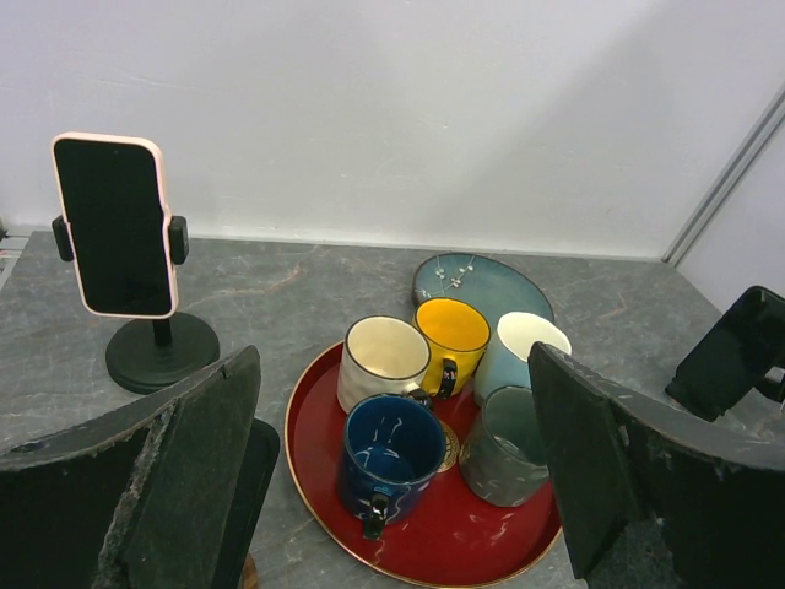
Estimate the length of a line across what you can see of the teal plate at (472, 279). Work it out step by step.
Actual size ≈ 21.0 cm
Edges: (416, 271), (552, 311)
Size in the image = √((552 − 416)² + (311 − 271)²) = 142 px
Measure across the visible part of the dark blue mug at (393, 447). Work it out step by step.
Actual size ≈ 11.6 cm
Edges: (383, 528), (400, 396)
Size in the image = √((400 − 383)² + (528 − 396)²) = 133 px
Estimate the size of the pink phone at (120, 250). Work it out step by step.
Actual size ≈ 15.1 cm
Edges: (104, 135), (130, 317)
Size in the image = √((130 − 104)² + (317 − 135)²) = 184 px
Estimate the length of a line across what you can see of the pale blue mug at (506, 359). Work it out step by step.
Actual size ≈ 11.0 cm
Edges: (474, 387), (550, 323)
Size in the image = √((550 − 474)² + (387 − 323)²) = 99 px
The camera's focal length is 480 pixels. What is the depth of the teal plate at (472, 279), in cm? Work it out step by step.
Distance = focal length × actual size ÷ size in the image = 480 × 21.0 ÷ 142 = 71.0 cm
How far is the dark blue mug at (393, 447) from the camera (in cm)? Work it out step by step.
Distance = focal length × actual size ÷ size in the image = 480 × 11.6 ÷ 133 = 41.9 cm
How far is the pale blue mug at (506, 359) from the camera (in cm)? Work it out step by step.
Distance = focal length × actual size ÷ size in the image = 480 × 11.0 ÷ 99 = 53.3 cm
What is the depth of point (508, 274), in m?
0.763
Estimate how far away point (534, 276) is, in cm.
82.1
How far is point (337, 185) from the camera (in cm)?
73.0
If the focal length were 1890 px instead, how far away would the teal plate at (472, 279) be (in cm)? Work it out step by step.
Distance = focal length × actual size ÷ size in the image = 1890 × 21.0 ÷ 142 = 279.5 cm
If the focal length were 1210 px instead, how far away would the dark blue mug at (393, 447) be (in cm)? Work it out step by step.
Distance = focal length × actual size ÷ size in the image = 1210 × 11.6 ÷ 133 = 105.5 cm
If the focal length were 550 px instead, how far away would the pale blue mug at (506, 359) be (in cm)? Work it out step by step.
Distance = focal length × actual size ÷ size in the image = 550 × 11.0 ÷ 99 = 61.1 cm
